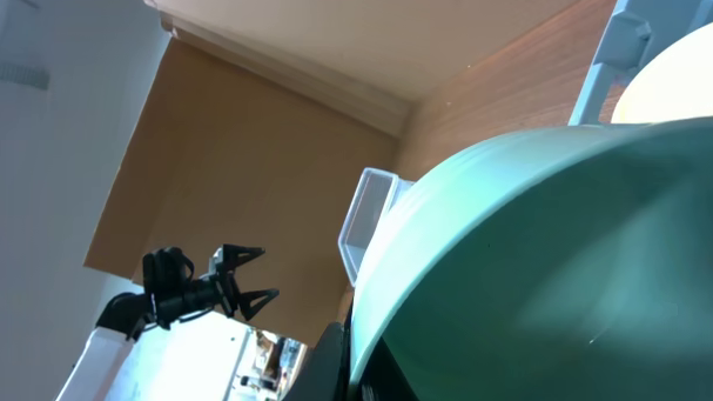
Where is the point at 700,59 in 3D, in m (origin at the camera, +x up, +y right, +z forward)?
(0.048, 0.116, 0.129)

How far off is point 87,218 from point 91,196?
0.140 m

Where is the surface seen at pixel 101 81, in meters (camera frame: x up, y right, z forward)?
(0.777, -1.668, 2.444)

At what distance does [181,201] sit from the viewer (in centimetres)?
107.6

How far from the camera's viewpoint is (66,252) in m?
2.433

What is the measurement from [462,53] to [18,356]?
319.6 cm

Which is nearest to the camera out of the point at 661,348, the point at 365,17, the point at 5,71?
the point at 661,348

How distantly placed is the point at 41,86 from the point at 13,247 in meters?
1.049

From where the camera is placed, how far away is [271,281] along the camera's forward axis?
3.629ft

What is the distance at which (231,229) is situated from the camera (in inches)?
42.98

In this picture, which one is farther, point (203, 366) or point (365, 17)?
point (203, 366)

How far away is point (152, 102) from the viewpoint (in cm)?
106.5

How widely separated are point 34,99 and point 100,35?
0.582m

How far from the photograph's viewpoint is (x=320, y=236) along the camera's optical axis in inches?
44.11

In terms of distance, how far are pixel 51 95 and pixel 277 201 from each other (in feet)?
7.471

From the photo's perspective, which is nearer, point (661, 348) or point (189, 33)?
point (661, 348)

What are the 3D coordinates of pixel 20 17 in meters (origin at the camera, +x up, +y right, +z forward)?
(1.167, -2.139, 2.373)

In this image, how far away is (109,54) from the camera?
8.027 feet

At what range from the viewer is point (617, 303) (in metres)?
0.139

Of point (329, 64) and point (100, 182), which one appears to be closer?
point (329, 64)

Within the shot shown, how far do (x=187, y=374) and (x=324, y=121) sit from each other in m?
2.230

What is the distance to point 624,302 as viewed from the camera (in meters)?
0.138

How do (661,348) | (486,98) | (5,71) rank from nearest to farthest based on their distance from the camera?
(661,348) < (486,98) < (5,71)
